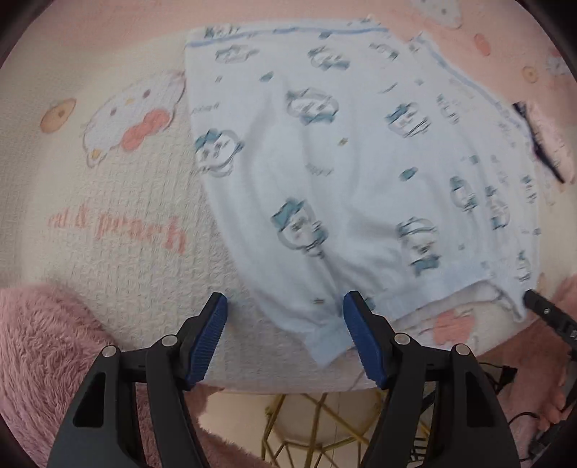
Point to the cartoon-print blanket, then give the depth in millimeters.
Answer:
(144,201), 163 millimeters

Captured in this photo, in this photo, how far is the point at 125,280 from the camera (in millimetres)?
149

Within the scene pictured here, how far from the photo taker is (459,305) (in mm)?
148

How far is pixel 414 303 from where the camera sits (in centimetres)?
14.0

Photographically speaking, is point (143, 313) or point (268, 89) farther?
point (268, 89)

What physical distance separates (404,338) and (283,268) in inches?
3.58

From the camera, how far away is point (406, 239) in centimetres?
14.6

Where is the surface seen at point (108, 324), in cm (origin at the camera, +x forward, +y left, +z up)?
(14.1, 15.8, -7.7)

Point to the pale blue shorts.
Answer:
[360,172]

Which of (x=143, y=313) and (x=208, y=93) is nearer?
(x=143, y=313)

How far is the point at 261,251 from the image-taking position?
0.150m

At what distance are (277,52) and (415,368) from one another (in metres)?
0.299

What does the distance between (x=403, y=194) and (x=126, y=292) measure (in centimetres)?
24.0

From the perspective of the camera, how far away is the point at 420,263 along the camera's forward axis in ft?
0.474

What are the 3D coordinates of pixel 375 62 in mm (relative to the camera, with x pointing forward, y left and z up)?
(192, -109, 216)

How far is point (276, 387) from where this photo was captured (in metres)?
0.138

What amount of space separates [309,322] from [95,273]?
0.194 m

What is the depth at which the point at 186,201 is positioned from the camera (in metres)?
0.163
